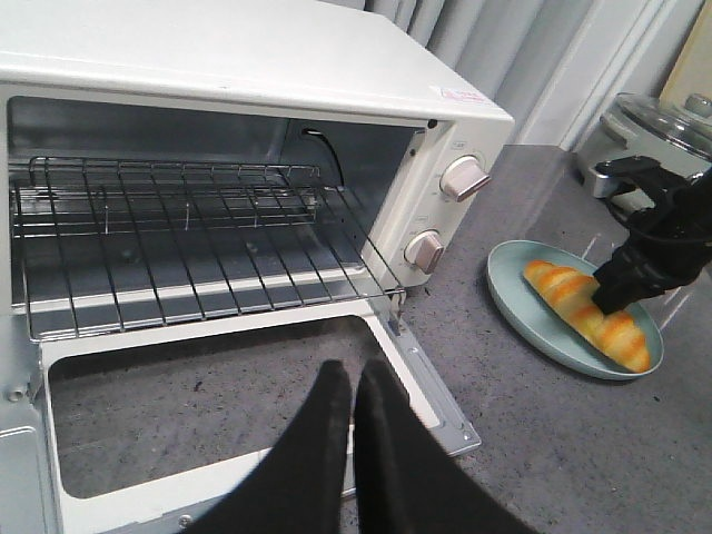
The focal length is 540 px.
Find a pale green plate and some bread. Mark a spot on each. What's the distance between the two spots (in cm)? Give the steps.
Pale green plate: pixel (517, 300), depth ≈ 56.3 cm
Bread: pixel (564, 288), depth ≈ 56.7 cm
Offset across the image ≈ 5.1 cm
Depth offset = 56.7 - 56.3 = 0.4 cm
Distance = √(offset across the image² + depth offset²) = √(5.1² + 0.4²) = 5.1 cm
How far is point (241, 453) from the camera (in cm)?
34.4
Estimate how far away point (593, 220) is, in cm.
78.5
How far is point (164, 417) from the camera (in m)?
0.347
